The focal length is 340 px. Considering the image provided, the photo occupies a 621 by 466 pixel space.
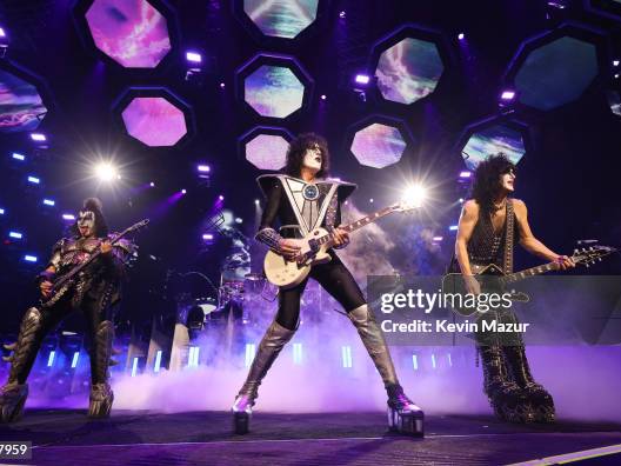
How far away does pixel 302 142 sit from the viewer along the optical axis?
3406 mm

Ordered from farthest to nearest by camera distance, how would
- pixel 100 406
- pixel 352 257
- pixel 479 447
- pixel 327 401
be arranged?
pixel 352 257 > pixel 327 401 > pixel 100 406 > pixel 479 447

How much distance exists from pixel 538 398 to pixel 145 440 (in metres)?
2.94

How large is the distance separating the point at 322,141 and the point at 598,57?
7732 mm

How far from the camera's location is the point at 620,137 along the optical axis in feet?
24.0

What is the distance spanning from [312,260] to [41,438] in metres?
2.13

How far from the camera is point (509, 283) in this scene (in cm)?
328

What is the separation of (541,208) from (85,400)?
10.8m

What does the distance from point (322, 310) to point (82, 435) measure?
7737 mm

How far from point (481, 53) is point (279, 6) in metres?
4.58

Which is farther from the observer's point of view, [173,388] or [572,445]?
[173,388]

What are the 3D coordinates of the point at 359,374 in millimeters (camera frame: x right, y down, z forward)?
(1130, 3296, 7948)

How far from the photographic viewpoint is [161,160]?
35.5 feet

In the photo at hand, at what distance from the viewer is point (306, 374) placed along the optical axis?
7.06m

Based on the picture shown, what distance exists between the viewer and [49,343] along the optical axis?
7973 mm

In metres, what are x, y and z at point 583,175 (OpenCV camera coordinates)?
(6.21, -1.30, 7.90)

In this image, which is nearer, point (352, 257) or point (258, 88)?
point (258, 88)

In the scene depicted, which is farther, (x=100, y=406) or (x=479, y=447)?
(x=100, y=406)

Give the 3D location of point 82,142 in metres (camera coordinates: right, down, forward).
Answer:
(-6.61, -2.61, 9.73)

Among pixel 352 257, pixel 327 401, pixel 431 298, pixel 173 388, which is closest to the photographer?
pixel 327 401

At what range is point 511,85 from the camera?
317 inches

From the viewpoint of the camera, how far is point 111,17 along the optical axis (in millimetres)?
6936

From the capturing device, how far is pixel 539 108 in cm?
868
